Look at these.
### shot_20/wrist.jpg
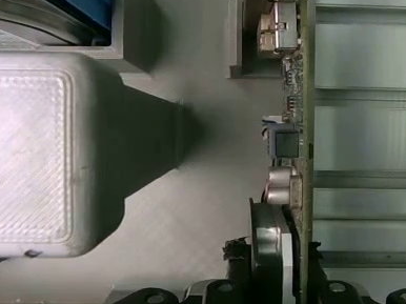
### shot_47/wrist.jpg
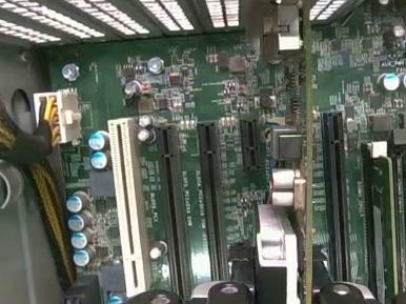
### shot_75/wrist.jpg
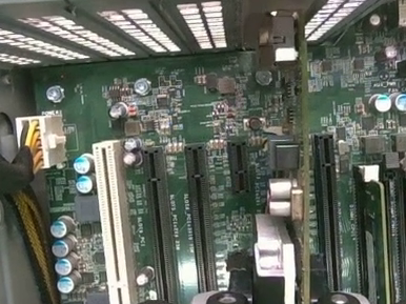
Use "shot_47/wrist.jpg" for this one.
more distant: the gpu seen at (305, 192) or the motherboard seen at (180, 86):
motherboard
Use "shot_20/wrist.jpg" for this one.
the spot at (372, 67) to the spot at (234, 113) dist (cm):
7.0
